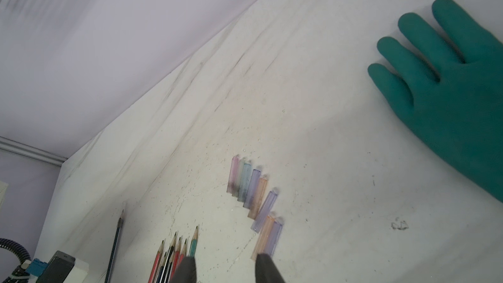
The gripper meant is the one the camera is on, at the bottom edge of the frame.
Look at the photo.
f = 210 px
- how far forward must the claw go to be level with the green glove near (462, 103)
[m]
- 0.10 m
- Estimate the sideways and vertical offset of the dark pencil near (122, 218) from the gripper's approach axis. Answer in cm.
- left: 20 cm, down: 22 cm
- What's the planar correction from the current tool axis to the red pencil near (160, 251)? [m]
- left: 0.10 m, down: 0.20 m
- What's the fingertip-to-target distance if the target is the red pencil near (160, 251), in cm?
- 27 cm
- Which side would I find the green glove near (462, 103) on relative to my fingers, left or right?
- right
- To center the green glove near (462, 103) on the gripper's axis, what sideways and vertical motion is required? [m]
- right: 0.19 m, up: 0.04 m
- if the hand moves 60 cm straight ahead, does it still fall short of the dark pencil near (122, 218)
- no
